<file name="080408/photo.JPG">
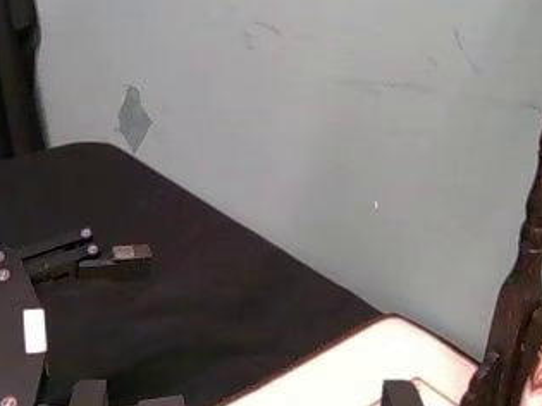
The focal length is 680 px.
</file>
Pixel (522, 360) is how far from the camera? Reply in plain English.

Approximately 308 millimetres.

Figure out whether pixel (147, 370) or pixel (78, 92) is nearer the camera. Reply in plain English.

The nearer one is pixel (147, 370).

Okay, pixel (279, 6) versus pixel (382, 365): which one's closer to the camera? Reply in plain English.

Pixel (382, 365), by the look of it.

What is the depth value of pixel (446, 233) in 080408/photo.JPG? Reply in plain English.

Somewhere near 452 millimetres.

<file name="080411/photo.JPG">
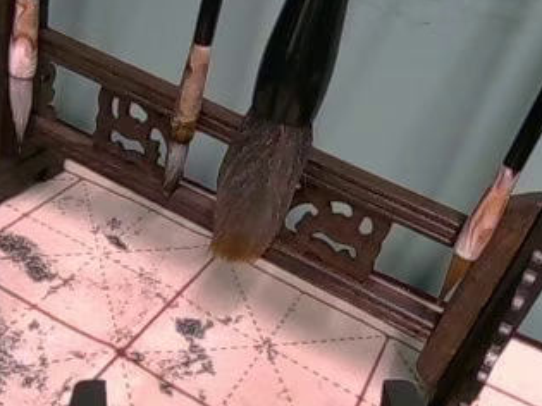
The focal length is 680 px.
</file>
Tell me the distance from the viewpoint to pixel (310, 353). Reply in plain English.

That's 328 millimetres.

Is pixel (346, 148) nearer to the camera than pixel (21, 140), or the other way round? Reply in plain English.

Looks like pixel (21, 140).

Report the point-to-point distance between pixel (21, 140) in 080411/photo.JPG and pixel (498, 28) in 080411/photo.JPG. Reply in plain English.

Around 235 millimetres, point to point.

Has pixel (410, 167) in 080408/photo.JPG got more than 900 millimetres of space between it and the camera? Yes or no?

No.

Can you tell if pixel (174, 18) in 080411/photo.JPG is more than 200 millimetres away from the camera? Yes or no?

Yes.

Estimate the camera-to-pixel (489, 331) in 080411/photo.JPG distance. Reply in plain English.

Depth: 251 millimetres.

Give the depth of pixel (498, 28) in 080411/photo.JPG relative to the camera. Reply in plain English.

That's 329 millimetres.

